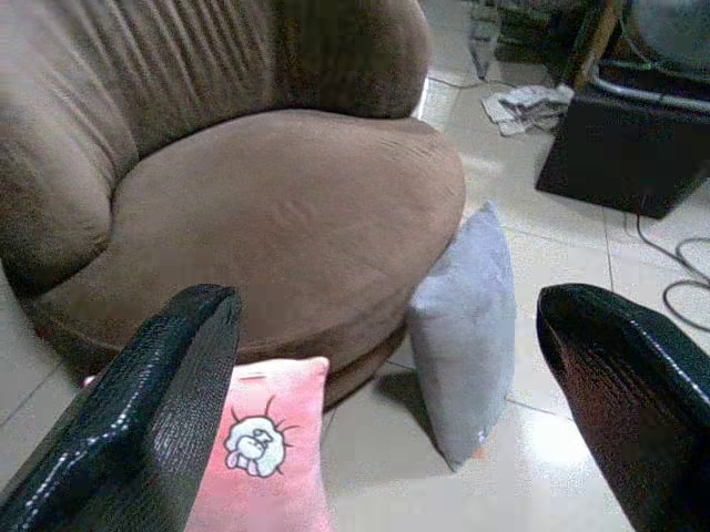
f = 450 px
Looking at this photo, what's the depth of the spot at pixel column 610, row 362 in inches?
3.0 inches
For this image, is the spot at pixel column 283, row 132 less than 46 inches away from the camera? Write 1 for yes and 0 for no.
1
As seen in the photo, which lies farther from the camera: the spot at pixel column 317, row 326 or the spot at pixel column 245, row 110?
the spot at pixel column 245, row 110
